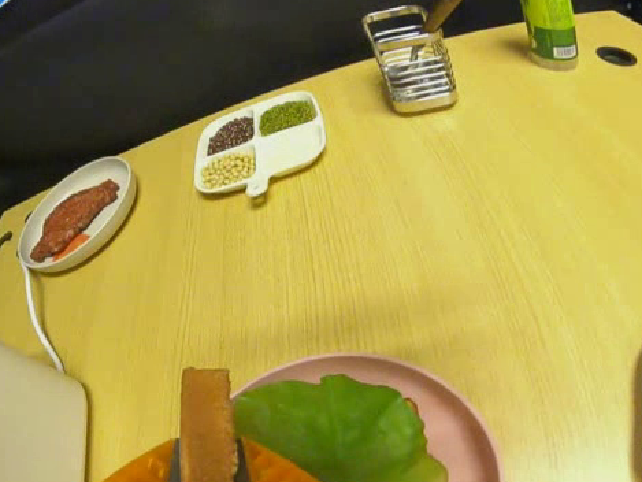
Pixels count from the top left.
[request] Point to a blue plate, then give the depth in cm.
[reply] not in this picture
[request] Find the distance between the pink plate at x=470, y=449 and the camera. I need it in cm. Just the number.
[reply] 21.7
